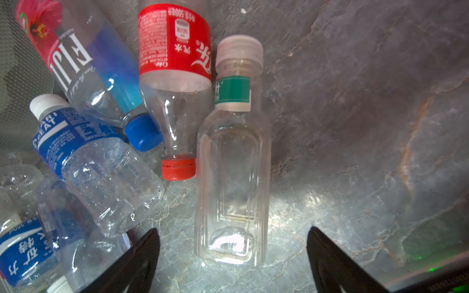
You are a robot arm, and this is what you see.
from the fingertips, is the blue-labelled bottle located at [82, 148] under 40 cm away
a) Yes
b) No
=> a
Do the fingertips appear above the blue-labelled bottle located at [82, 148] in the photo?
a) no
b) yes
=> a
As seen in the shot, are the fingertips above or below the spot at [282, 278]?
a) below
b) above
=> b
